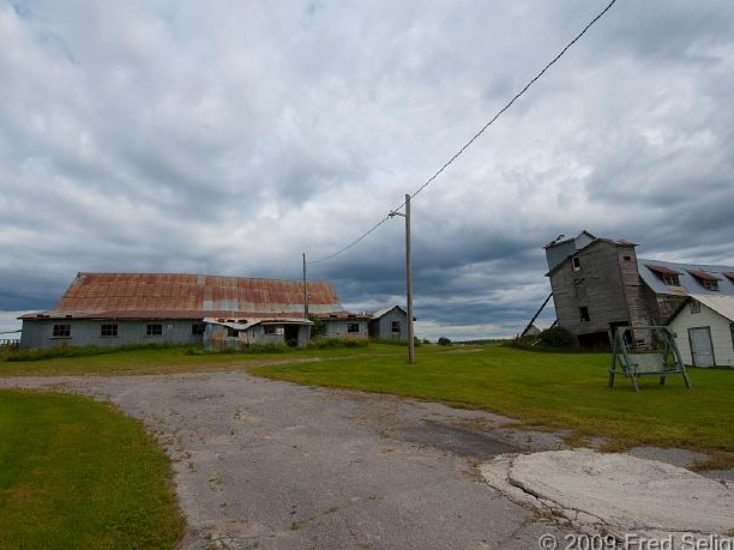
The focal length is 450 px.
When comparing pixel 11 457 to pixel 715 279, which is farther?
pixel 715 279

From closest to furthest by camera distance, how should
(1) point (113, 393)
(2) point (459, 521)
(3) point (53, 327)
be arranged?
(2) point (459, 521), (1) point (113, 393), (3) point (53, 327)

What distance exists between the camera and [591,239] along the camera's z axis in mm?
45929

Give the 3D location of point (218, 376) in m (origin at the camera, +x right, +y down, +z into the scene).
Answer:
(-6.93, 4.78, 21.33)

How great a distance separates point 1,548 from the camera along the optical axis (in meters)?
4.70

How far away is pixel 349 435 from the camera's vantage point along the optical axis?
9173mm

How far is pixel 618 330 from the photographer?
55.5 ft

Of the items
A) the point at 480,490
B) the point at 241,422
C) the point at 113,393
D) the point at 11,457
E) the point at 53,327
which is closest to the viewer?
the point at 480,490

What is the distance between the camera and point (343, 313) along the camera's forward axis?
52890 mm

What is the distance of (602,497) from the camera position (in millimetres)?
5414

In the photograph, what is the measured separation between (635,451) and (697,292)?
4432cm

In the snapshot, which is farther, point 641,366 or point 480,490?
point 641,366

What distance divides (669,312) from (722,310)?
9460 millimetres

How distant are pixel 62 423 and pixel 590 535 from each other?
11.3m

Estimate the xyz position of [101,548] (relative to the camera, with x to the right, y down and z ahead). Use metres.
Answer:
(-2.67, 2.75, 4.64)

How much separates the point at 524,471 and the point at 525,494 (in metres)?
0.90

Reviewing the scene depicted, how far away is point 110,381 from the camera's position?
20345 mm

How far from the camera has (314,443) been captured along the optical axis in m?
8.59

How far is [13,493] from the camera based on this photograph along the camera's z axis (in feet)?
20.7

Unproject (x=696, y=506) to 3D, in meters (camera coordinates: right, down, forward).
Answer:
(3.69, 2.60, 5.14)

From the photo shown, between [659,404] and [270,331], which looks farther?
[270,331]

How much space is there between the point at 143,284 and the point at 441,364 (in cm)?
3762

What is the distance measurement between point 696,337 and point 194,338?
4252cm
